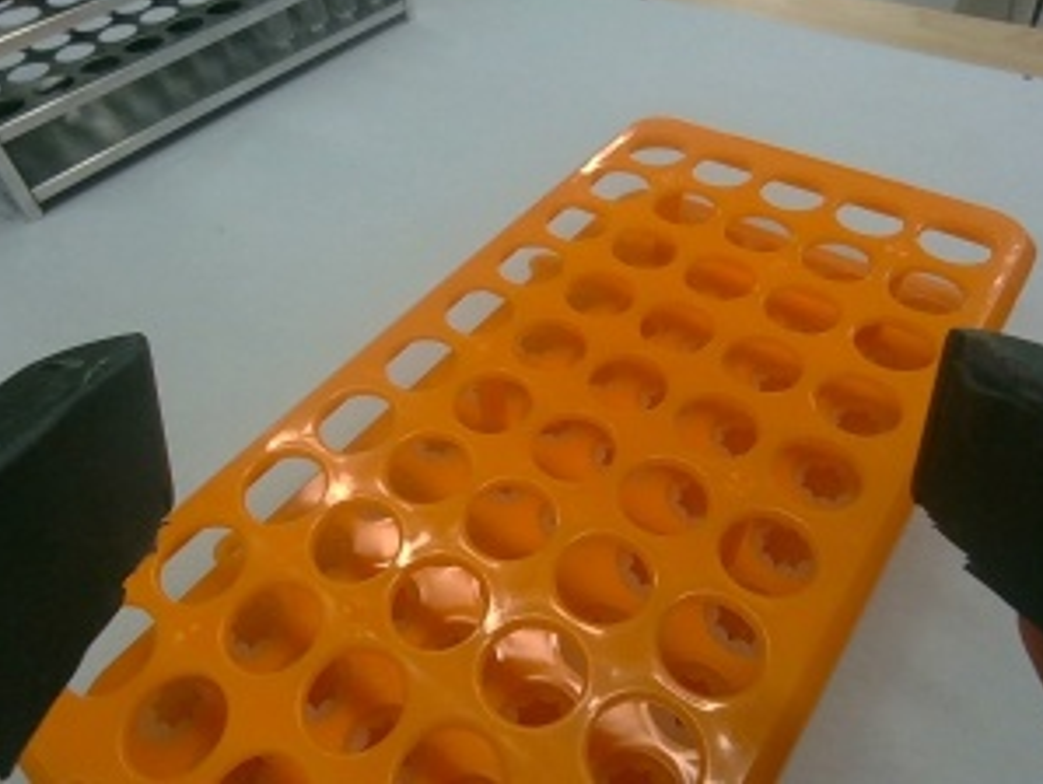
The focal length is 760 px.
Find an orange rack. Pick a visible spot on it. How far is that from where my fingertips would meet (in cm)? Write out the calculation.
Where the fingertips would meet: pixel (545, 408), depth ≈ 11.2 cm
Orange rack: pixel (516, 579), depth ≈ 14.6 cm
Ahead = object depth − fingertip depth = 14.6 − 11.2 = 3.4 cm
Right of the fingertips ≈ -0.3 cm
Down from the fingertips ≈ 3.5 cm
Distance = √(ahead² + right² + down²) = √(3.4² + (-0.3)² + 3.5²) = 4.9 cm
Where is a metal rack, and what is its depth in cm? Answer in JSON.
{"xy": [71, 47], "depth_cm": 33.2}
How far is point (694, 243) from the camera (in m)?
0.208
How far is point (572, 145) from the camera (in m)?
0.338
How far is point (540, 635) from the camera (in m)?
0.140
